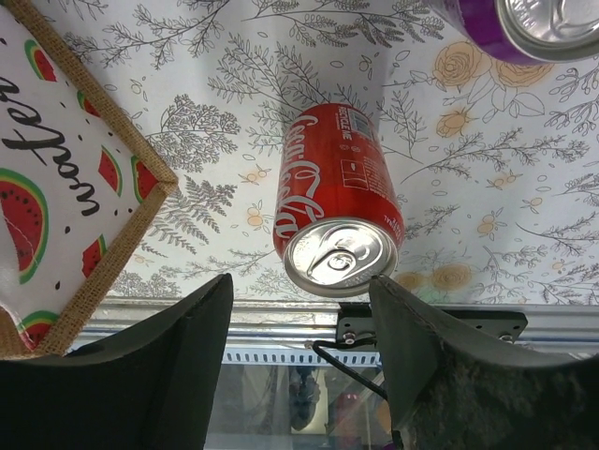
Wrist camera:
(1) Depth to pixel column 512, row 262, please.
[a] 0.66 m [b] 2.54 m [c] 1.29 m [d] 0.34 m
Solution: d
(2) Depth difference? pixel column 119, row 325 vs. pixel column 566, row 106.
[a] 0.18 m [b] 0.32 m [c] 0.56 m [d] 0.10 m
Solution: a
(3) So how far away from us is pixel column 513, row 255 in this picture?
[a] 0.33 m [b] 0.63 m [c] 0.18 m
Solution: a
(4) What depth does the camera see pixel column 416, row 313 at?
[a] 0.26 m [b] 0.16 m [c] 0.43 m [d] 0.10 m
Solution: d
(5) How far into the scene is pixel column 42, row 50, counting from the camera?
[a] 0.21 m [b] 0.11 m
Solution: a
(6) So how far away from us is pixel column 132, row 271 in this picture?
[a] 0.20 m [b] 0.36 m
Solution: b
(7) I need the actual distance from pixel column 512, row 262 to pixel column 416, row 313, not the on-screen one.
[a] 0.08 m [b] 0.15 m [c] 0.29 m
Solution: c
